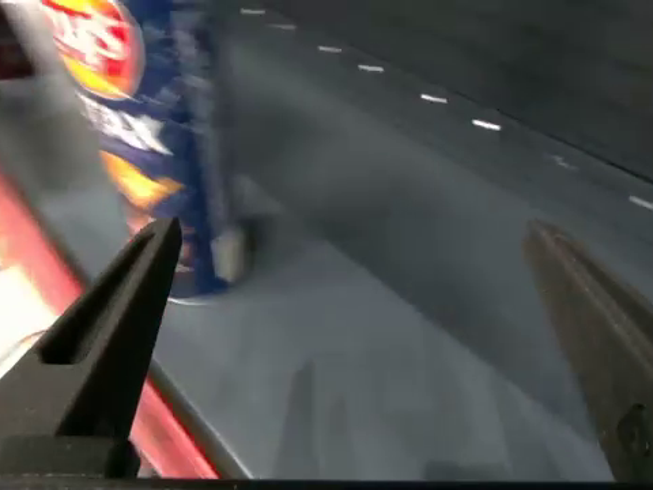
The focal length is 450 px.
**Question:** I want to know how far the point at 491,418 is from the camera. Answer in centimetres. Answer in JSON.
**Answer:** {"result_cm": 24.4}

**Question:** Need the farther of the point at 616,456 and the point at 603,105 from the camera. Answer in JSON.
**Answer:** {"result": "point at 603,105"}

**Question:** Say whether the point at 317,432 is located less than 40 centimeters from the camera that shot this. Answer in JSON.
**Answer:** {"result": true}

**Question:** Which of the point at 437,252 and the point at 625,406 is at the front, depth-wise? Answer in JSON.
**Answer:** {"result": "point at 625,406"}

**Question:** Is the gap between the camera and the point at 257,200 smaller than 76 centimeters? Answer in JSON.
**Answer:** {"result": true}

